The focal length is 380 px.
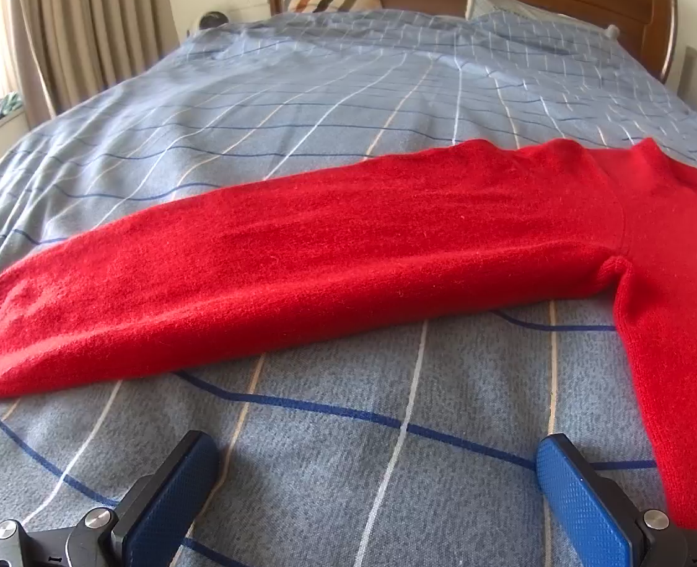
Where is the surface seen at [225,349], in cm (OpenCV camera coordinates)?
(-3.7, 1.9, 11.0)

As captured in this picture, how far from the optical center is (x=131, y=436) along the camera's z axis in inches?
3.64

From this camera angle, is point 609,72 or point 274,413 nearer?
point 274,413

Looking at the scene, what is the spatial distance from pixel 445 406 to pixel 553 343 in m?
0.047

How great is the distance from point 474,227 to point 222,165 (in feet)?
0.507

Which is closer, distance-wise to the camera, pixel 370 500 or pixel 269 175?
pixel 370 500

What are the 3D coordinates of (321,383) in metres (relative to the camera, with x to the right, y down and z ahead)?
(-0.008, 0.028, 0.104)

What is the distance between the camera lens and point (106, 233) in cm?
16.4

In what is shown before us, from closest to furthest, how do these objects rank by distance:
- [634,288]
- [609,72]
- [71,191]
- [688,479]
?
[688,479]
[634,288]
[71,191]
[609,72]

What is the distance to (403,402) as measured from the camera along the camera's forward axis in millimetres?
99

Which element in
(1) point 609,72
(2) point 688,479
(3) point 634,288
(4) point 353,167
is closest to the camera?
(2) point 688,479

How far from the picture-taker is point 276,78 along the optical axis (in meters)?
0.434

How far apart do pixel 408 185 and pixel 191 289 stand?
0.110m

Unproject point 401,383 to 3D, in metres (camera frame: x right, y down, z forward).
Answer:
(0.015, 0.028, 0.103)

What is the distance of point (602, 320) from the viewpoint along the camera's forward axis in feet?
0.390

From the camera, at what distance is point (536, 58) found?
2.588 feet

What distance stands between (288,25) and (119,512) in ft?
3.769

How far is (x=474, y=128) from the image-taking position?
26.5cm

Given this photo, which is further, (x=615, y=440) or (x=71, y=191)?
(x=71, y=191)

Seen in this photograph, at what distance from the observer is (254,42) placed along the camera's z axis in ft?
2.501

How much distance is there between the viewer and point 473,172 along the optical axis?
19.2 cm

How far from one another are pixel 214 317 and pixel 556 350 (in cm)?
10.9

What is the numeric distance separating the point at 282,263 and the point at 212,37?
1.038 m
